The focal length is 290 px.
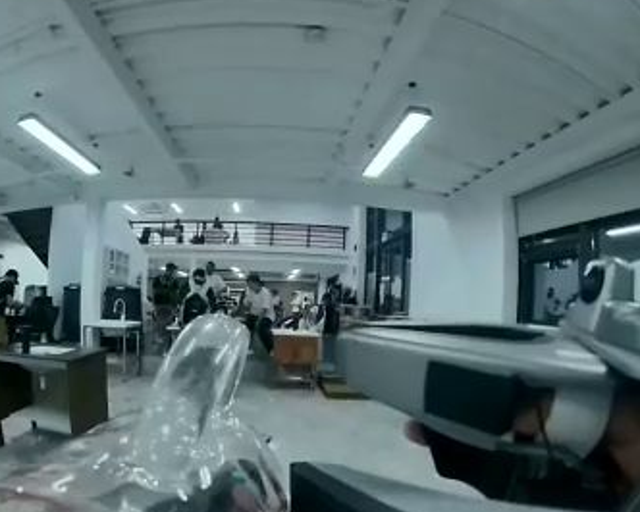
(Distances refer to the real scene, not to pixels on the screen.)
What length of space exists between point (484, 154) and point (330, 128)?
167.8 centimetres

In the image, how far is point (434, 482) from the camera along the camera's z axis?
1.537m

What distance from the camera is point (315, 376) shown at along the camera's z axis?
3547 millimetres

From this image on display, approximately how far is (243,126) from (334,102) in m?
0.867

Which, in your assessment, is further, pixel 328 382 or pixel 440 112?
pixel 328 382

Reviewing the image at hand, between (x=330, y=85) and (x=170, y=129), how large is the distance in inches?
60.99

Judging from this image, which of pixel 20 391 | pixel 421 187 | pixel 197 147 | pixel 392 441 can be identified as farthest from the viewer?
pixel 421 187

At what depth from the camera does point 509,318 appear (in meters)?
3.018

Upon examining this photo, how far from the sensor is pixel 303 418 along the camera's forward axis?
247.3cm

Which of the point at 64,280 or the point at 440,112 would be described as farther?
the point at 64,280

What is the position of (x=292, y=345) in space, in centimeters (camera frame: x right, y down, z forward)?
(-32.1, 108.1, 340.8)

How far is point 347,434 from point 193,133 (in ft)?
10.427

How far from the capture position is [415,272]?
4.864 m

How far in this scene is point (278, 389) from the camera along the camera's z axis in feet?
10.804

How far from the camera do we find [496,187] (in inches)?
130.36

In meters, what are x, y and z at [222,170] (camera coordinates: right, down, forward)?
(-1.179, -1.113, 3.557)

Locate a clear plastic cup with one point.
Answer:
(149, 464)

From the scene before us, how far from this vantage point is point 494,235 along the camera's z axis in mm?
3309
